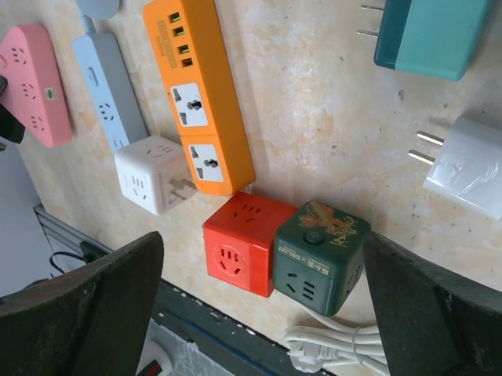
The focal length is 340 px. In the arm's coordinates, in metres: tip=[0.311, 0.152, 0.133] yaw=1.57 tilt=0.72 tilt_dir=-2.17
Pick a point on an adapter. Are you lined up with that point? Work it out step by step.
Adapter: at (485, 164)
Going straight down, the gripper lands at: (365, 155)
Gap right in the image ≈ 0.071 m
Gap up in the image ≈ 0.023 m (measured parallel to the ground, though from here the point appears below the landing spot)
Image right, in the arm's axes = (cos(yaw), sin(yaw)) = (cos(1.57), sin(1.57)) = (0.001, 1.000)
Image up, in the arm's axes = (-sin(yaw), cos(yaw)) = (-1.000, 0.001)
Move = gap right * image right + gap up * image up = 0.071 * (0.001, 1.000) + 0.023 * (-1.000, 0.001) = (-0.023, 0.071) m
Target = tip + move = (0.311, 0.152) + (-0.023, 0.071) = (0.288, 0.223) m
Distance to move = sqrt((-0.023)^2 + 0.071^2) = 0.075 m
Lined up (within 0.02 m)? 0.075 >= 0.02, so no
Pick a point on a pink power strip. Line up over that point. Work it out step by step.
Pink power strip: at (21, 62)
Going straight down, the gripper lands at: (365, 155)
Gap right in the image ≈ -0.430 m
Gap up in the image ≈ 0.032 m
Image right, in the arm's axes = (cos(yaw), sin(yaw)) = (cos(1.57), sin(1.57)) = (0.001, 1.000)
Image up, in the arm's axes = (-sin(yaw), cos(yaw)) = (-1.000, 0.001)
Move = gap right * image right + gap up * image up = -0.430 * (0.001, 1.000) + 0.032 * (-1.000, 0.001) = (-0.032, -0.430) m
Target = tip + move = (0.311, 0.152) + (-0.032, -0.430) = (0.279, -0.278) m
Distance to move = sqrt((-0.032)^2 + (-0.430)^2) = 0.431 m
Lined up already (within 0.02 m)? 0.431 >= 0.02, so no
